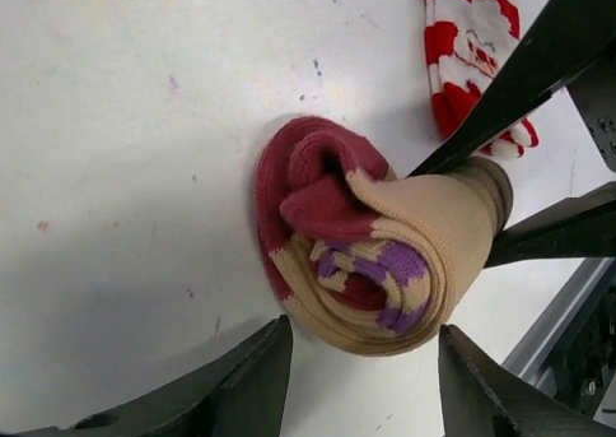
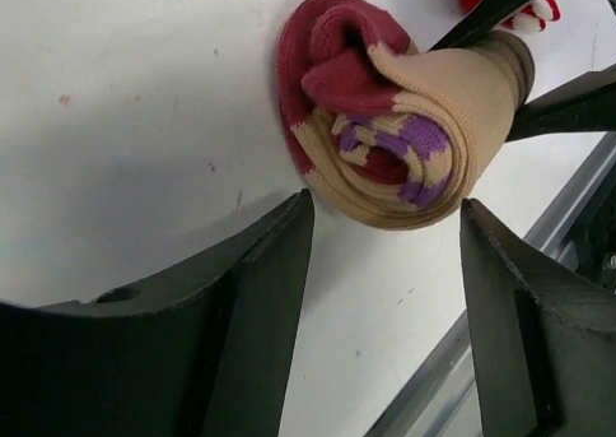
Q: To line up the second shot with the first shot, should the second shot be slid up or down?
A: down
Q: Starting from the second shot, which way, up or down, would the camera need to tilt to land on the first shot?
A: up
